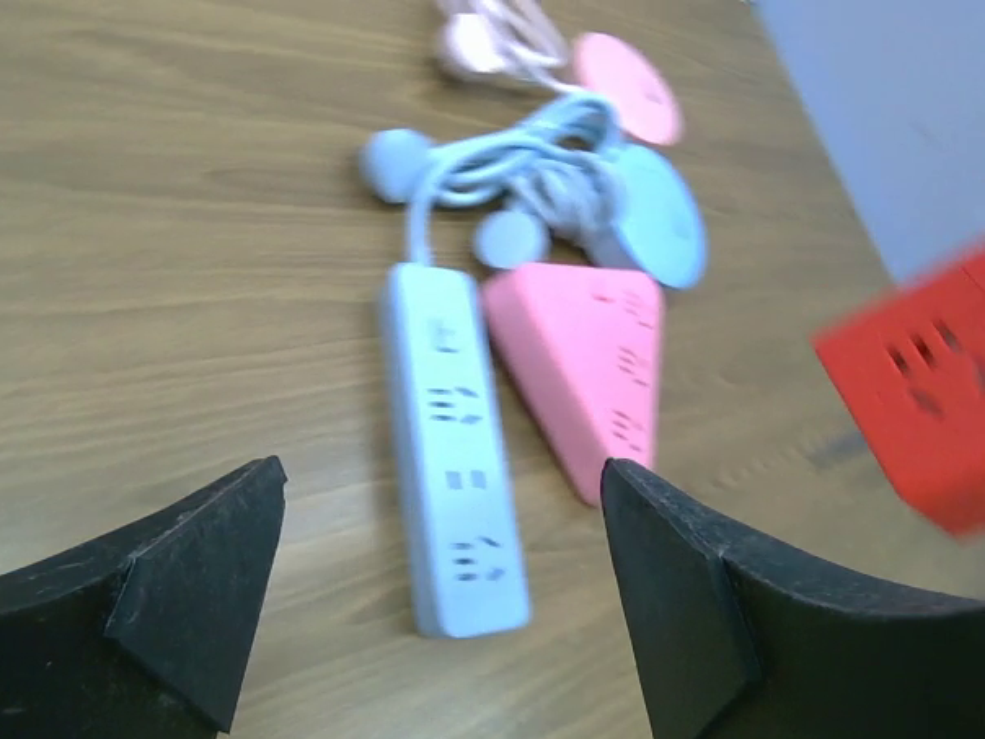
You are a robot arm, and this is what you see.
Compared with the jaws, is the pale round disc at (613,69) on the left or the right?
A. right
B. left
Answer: A
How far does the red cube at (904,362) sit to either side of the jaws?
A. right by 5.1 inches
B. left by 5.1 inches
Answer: A
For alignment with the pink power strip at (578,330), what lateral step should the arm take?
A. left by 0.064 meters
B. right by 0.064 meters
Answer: B
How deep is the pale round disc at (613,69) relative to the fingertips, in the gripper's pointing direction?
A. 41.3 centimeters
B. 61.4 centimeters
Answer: A
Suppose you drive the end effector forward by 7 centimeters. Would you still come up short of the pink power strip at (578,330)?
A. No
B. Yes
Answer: B
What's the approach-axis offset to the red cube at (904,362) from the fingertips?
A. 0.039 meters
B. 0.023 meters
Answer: A
